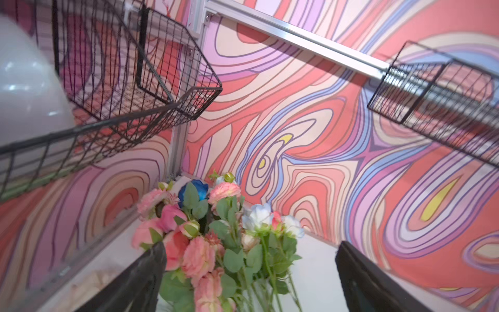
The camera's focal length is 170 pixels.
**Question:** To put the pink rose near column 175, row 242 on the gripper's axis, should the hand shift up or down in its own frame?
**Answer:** down

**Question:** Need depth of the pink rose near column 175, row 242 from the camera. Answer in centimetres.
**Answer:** 29.1 centimeters

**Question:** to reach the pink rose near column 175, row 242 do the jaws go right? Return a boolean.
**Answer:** false

